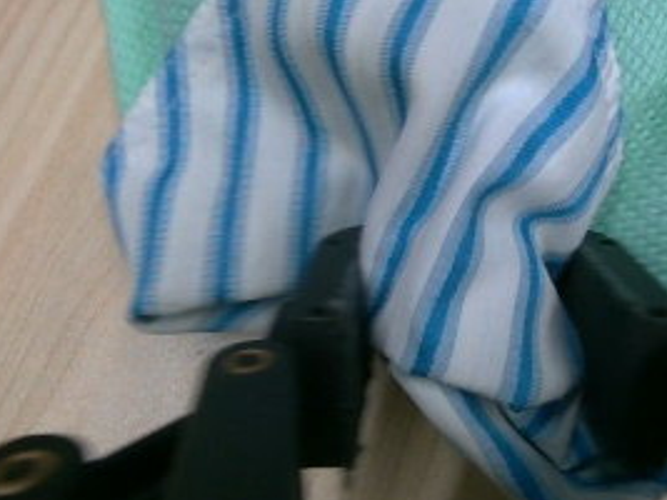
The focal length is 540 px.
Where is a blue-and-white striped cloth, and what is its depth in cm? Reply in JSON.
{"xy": [383, 93], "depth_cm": 8.3}
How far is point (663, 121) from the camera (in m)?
0.105
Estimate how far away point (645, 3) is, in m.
0.111
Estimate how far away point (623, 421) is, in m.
0.071
